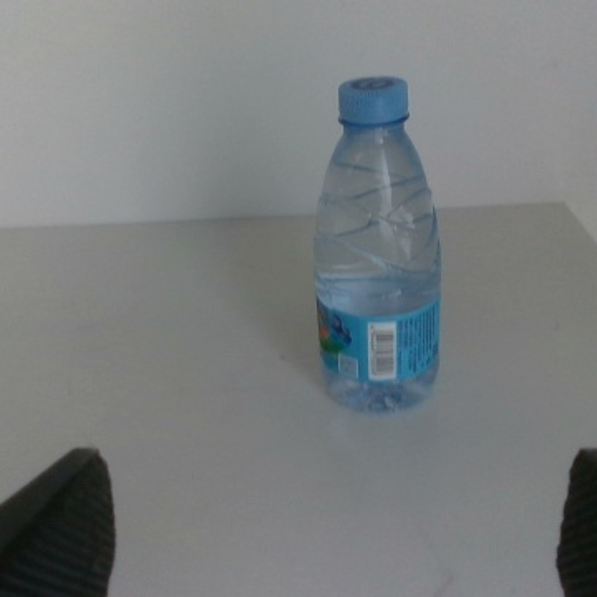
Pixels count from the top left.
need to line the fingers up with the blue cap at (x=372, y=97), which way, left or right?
Right

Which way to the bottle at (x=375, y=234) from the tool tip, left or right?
Right

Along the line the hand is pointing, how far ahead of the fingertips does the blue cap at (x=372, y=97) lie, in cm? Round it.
23 cm

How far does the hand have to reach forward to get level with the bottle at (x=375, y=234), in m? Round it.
0.24 m

